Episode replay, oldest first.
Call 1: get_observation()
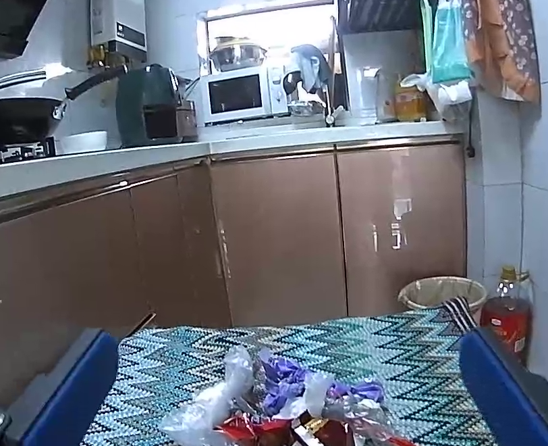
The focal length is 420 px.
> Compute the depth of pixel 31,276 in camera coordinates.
55.5cm.
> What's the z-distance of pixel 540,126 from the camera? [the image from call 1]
97.6cm.
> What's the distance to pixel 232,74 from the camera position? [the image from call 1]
192.9cm.
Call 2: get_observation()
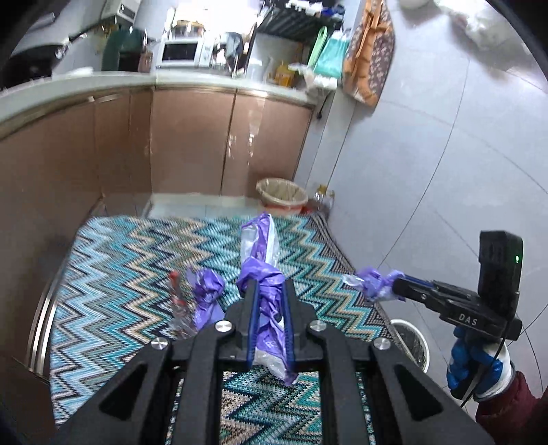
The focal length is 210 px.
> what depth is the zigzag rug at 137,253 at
33.1cm.
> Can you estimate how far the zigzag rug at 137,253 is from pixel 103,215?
37.6cm.
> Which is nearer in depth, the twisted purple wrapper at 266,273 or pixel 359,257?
The twisted purple wrapper at 266,273.
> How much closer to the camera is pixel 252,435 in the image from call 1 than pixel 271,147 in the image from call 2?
81.4cm.
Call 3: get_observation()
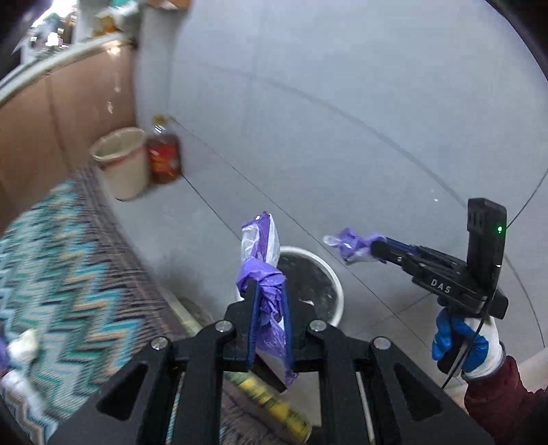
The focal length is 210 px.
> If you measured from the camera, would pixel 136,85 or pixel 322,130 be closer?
Pixel 322,130.
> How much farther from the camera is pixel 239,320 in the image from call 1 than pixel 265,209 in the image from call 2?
51.4cm.
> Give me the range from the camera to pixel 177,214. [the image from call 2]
119.5cm.
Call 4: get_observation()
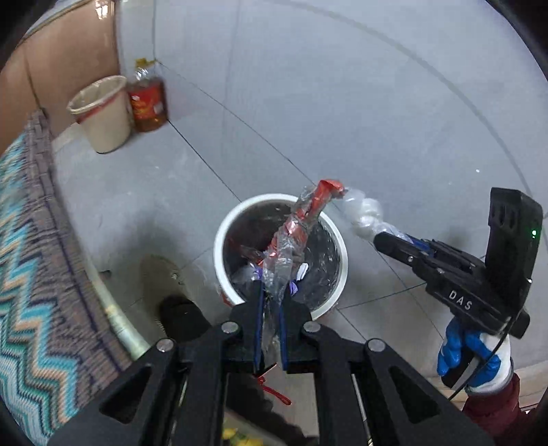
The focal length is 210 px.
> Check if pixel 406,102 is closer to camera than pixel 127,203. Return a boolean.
True
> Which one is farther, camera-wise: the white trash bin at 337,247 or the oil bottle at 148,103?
The oil bottle.
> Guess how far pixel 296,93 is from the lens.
30.4cm.
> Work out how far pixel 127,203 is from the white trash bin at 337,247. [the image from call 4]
69.4cm.
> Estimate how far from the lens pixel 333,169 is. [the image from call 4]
35.5cm.
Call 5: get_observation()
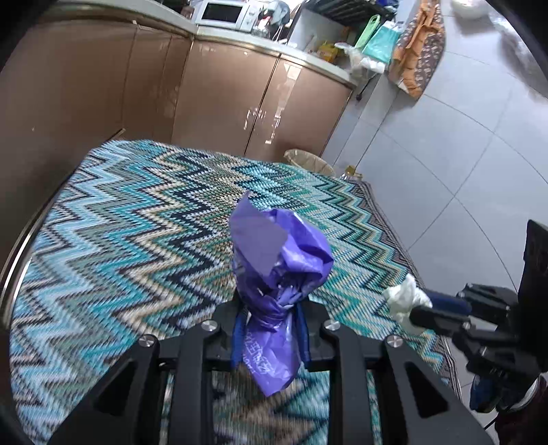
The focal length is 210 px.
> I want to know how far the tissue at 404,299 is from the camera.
12.2cm.
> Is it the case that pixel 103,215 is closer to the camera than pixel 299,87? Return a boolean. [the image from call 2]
True
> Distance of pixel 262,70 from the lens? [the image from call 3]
37.5cm.
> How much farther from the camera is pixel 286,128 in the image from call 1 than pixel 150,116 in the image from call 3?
114.0cm.
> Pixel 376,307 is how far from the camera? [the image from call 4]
47.4cm.
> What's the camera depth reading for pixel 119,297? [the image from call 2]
25.7cm.
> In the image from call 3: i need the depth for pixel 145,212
84.6cm.
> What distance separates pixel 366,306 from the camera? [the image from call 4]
50.7cm.
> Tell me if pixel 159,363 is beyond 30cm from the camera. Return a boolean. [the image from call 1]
True
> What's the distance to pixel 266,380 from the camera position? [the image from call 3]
52.6cm.
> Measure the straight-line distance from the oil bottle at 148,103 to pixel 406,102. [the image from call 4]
90.6cm.
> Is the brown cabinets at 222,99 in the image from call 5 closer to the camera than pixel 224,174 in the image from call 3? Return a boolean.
False
